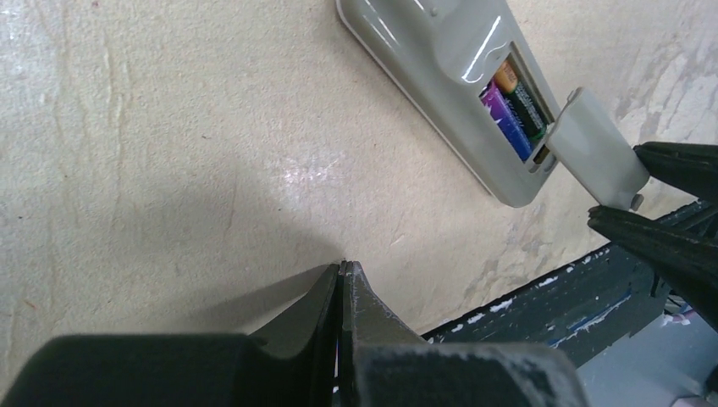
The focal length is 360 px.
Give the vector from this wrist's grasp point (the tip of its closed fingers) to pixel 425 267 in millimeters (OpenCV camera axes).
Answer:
(38, 6, 33)

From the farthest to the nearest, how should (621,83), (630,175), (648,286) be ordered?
(648,286) > (621,83) > (630,175)

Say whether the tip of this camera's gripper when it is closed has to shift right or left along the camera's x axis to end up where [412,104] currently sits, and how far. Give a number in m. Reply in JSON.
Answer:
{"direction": "right", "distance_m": 0.027}

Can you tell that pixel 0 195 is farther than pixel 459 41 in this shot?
No

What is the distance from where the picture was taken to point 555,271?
0.822 ft

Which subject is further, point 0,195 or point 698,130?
point 698,130

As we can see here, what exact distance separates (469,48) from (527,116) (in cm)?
4.5

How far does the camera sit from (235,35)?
0.105m

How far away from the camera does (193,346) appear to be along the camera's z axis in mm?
34

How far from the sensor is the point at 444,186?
0.169 meters

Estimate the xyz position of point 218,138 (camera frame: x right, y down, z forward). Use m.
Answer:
(-0.045, -0.021, 0.112)

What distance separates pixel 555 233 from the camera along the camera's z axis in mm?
234

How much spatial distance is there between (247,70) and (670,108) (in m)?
0.295

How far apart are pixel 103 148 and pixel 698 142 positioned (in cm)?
40.8

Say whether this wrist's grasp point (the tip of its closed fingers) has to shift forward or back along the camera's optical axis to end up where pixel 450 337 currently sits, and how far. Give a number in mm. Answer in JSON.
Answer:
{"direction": "forward", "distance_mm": 59}

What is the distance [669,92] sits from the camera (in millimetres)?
249

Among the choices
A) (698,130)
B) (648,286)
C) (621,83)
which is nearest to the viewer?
(621,83)

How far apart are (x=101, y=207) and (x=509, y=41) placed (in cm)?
14.2

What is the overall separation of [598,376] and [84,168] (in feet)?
1.413

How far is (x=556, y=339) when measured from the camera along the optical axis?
0.906 ft

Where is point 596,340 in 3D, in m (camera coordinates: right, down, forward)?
(0.202, 0.117, 0.314)

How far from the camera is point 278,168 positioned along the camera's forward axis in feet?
0.411

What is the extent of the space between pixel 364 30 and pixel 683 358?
65.2cm

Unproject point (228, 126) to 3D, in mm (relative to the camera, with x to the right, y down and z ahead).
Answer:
(-42, -25, 112)

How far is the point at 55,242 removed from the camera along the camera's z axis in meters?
0.100

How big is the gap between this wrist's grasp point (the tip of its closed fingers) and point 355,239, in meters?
0.012
